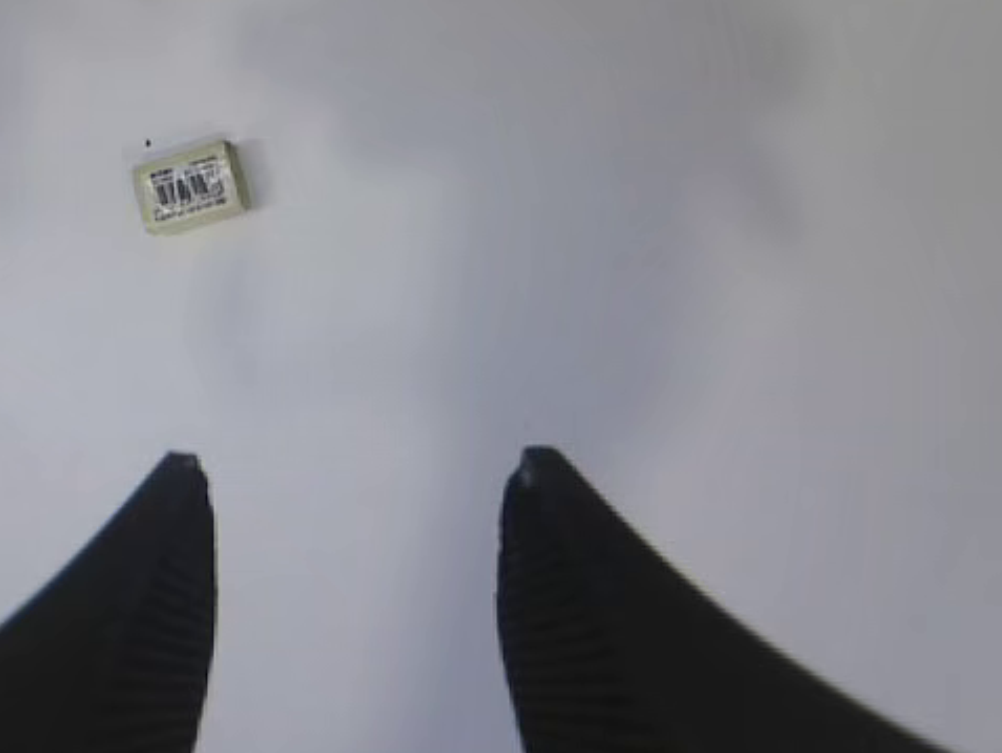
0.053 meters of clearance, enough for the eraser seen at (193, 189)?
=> Yes
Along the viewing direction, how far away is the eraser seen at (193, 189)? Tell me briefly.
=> The eraser seen at (193, 189) lies at roughly 321 millimeters from the camera.
